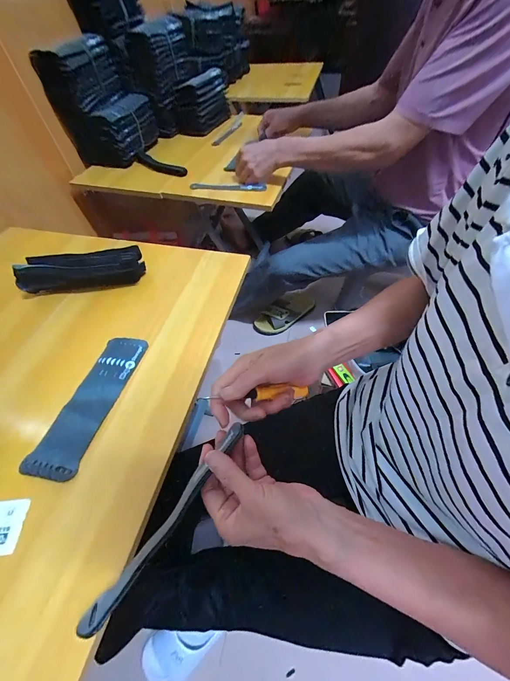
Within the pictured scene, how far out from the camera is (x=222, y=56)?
3.638 feet

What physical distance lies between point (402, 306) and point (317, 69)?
2079 millimetres

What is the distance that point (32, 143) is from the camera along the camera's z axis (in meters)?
0.709

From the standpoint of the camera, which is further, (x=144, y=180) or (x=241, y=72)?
(x=241, y=72)

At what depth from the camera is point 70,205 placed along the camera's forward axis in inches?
35.89

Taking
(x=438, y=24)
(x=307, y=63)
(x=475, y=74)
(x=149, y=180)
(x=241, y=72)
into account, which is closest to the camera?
(x=475, y=74)

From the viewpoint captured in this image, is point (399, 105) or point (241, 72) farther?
point (241, 72)

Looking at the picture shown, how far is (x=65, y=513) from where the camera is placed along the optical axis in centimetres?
29.5

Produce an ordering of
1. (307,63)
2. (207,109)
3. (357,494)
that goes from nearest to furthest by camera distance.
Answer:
(357,494) < (207,109) < (307,63)

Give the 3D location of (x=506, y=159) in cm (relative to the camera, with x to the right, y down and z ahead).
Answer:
(18.3, -13.1, 19.5)

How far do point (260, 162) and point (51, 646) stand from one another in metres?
0.823

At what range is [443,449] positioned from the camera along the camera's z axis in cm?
23.2

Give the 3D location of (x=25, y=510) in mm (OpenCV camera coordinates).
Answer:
(-254, 188, 297)

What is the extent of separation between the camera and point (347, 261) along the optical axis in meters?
0.758

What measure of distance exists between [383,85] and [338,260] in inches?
18.82

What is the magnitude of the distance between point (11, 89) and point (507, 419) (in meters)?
1.009

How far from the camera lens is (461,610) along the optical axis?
0.638ft

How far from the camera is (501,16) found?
1.306 ft

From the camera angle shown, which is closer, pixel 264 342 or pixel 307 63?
pixel 264 342

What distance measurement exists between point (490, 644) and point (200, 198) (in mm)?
810

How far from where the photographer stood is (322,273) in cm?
77.1

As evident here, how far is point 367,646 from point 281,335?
80.6 cm

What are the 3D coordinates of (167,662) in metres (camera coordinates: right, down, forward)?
(-0.172, 0.635, 0.530)
